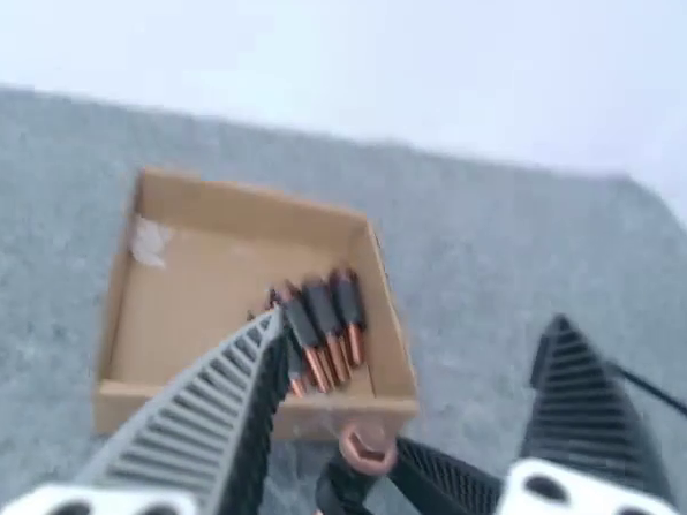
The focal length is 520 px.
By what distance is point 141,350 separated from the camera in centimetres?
28.9

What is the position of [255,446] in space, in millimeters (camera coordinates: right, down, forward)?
(-16, 34, 94)

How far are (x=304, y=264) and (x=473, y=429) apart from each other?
0.533 feet

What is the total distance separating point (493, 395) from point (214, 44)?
14.09 inches

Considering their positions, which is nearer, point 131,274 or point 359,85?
point 131,274

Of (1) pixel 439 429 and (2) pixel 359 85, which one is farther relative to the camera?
(2) pixel 359 85

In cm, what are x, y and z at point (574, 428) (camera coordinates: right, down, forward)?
(3.6, 2.7, 8.3)

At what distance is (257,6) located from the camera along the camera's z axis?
418 millimetres

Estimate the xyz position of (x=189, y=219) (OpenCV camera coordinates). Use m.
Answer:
(-0.104, -0.026, 0.352)

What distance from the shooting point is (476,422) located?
0.361 metres

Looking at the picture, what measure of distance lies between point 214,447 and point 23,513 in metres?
0.027

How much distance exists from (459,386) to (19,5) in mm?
419

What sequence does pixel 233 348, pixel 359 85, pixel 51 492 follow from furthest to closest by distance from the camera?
1. pixel 359 85
2. pixel 233 348
3. pixel 51 492

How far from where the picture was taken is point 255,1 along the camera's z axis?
41.5 centimetres

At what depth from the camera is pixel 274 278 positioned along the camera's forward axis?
0.363 metres

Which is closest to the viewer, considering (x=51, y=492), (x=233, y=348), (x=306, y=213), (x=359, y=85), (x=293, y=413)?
(x=51, y=492)

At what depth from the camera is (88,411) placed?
27.0cm

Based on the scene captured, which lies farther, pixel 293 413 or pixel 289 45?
pixel 289 45

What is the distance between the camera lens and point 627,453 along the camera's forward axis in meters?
0.077

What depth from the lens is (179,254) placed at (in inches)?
13.43

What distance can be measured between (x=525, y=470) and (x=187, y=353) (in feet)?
0.830

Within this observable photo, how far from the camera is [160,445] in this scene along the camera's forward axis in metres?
0.084

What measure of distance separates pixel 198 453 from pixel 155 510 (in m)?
0.011
